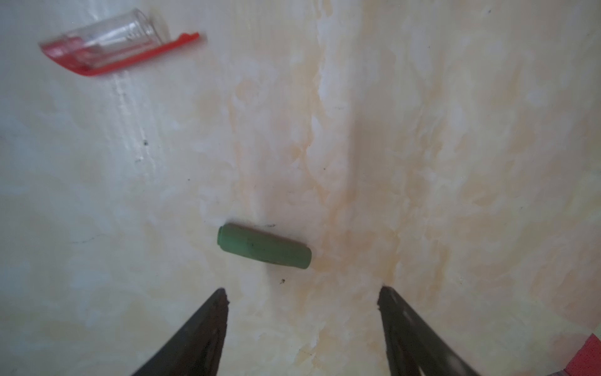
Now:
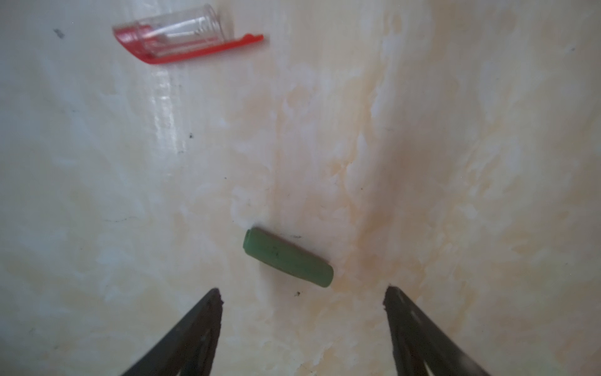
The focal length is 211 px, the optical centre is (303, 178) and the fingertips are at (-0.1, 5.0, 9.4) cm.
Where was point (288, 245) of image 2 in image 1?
[264, 235]
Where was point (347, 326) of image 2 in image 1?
[336, 303]
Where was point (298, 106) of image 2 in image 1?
[248, 98]
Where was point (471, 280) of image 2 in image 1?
[442, 238]
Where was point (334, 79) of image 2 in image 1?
[277, 68]
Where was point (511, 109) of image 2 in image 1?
[447, 73]
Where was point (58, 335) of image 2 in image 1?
[42, 370]
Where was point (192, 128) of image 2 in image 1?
[145, 135]
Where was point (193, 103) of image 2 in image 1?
[141, 110]
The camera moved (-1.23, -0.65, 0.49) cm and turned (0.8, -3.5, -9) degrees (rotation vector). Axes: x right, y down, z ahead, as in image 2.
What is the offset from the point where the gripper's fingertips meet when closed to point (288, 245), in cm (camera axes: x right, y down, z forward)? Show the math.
Match in image 1: (264, 235)
Lens distortion: small
Without the rotation = (264, 235) rotated by (-0.8, 3.5, 9) degrees = (268, 232)
Shift in x = 268 − 288 = -20 px
Pixels from centre = 268 − 303 = -35 px
Depth = (focal length × move right − pixels from centre × move ahead) / shift = (211 × (-1.23) − (-35) × 0.49) / (-20) = (-259.53 − (-17.15)) / (-20) = -242.38 / (-20) = 12.1 cm
Right of the camera ≈ -0.9 cm
Down from the camera ≈ 3.6 cm
From the fingertips = (right, down, depth) − fingertips = (-0.9, 3.6, 12.1) − (-0.1, 5.0, 9.4) = (-0.8, -1.4, 2.7) cm
Between the fingers? no
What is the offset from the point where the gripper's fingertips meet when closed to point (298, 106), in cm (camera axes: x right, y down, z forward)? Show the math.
Match in image 1: (248, 98)
Lens distortion: small
Without the rotation = (248, 98) rotated by (-0.8, 3.5, 9) degrees = (274, 96)
Shift in x = 274 − 298 = -24 px
Pixels from centre = 274 − 303 = -29 px
Depth = (focal length × move right − pixels from centre × move ahead) / shift = (211 × (-1.23) − (-29) × 0.49) / (-24) = (-259.53 − (-14.21)) / (-24) = -245.32 / (-24) = 10.2 cm
Right of the camera ≈ -0.2 cm
Down from the camera ≈ -3.3 cm
From the fingertips = (right, down, depth) − fingertips = (-0.2, -3.3, 10.2) − (-0.1, 5.0, 9.4) = (-0.1, -8.3, 0.8) cm
Between the fingers? no
